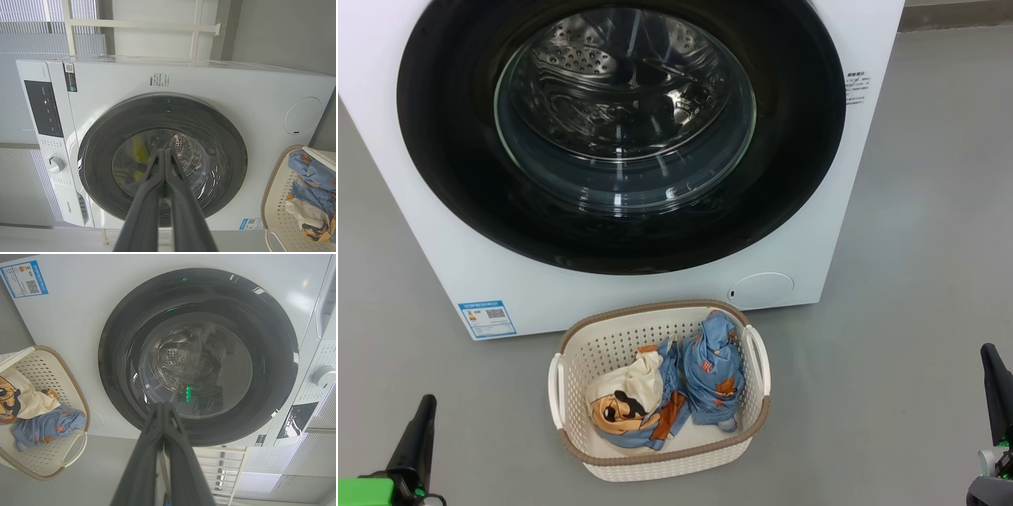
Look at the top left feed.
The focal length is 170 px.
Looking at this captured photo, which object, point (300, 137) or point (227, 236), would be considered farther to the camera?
point (227, 236)

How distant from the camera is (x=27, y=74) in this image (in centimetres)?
38.4

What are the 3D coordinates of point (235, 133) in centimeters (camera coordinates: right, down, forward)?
(16.1, 1.7, 42.2)

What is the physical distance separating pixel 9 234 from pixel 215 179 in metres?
2.715

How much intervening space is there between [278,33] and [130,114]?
660 mm

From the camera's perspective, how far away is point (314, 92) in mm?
438

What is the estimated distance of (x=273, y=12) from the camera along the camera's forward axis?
0.686 meters

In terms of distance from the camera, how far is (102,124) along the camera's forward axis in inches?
14.97

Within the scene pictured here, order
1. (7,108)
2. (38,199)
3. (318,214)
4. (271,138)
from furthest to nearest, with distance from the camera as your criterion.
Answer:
(38,199) > (7,108) > (271,138) > (318,214)

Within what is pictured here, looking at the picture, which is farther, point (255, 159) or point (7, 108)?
point (7, 108)

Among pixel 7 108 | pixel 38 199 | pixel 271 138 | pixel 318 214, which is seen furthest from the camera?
pixel 38 199

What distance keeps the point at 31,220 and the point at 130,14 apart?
97.58 inches

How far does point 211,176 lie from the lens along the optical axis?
514mm

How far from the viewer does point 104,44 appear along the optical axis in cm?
113.6

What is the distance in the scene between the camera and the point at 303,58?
54.8cm

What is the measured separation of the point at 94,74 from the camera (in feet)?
1.249

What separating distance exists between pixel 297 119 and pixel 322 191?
0.184m

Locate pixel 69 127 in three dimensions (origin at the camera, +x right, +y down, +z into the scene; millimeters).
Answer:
(-257, 4, 437)

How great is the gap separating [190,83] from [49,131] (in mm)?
393

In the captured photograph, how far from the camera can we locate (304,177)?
15.56 inches

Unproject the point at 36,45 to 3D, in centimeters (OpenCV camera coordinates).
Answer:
(-91.4, -56.2, 113.2)

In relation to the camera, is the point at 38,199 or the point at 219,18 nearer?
the point at 219,18

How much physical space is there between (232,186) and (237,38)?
87.8 cm
